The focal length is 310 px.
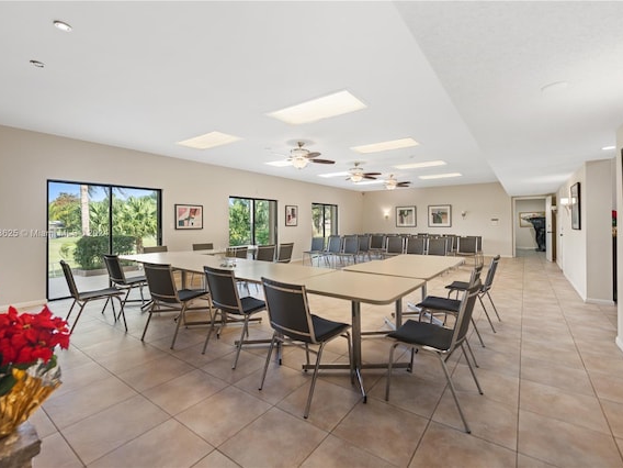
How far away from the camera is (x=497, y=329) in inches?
139

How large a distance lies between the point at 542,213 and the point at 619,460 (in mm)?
15131

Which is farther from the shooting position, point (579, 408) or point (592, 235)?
point (592, 235)

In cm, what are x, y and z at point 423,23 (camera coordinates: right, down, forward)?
(59, -109, 158)

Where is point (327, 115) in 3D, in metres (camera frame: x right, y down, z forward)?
(0.22, -1.56, 4.05)

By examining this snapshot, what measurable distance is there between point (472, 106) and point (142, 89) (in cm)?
330

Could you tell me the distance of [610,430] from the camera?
1.82 meters

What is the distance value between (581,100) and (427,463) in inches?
116

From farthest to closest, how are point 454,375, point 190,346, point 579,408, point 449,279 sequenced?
1. point 449,279
2. point 190,346
3. point 454,375
4. point 579,408

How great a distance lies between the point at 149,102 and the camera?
3.66m

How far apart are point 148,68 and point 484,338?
4.30m

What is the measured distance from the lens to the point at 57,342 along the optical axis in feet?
3.00

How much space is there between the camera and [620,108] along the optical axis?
2599mm

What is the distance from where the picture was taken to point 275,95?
3.35 m

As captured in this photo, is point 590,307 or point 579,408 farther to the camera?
point 590,307

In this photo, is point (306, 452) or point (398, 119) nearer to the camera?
point (306, 452)

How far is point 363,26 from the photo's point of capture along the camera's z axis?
7.22 ft

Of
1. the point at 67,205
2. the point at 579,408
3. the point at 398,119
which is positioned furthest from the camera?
the point at 67,205

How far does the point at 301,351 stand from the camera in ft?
9.96

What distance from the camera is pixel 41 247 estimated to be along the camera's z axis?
4895 millimetres

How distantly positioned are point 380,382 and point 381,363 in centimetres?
34

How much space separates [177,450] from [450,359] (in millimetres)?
2269

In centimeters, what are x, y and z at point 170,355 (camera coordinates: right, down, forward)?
(-136, 117, 299)
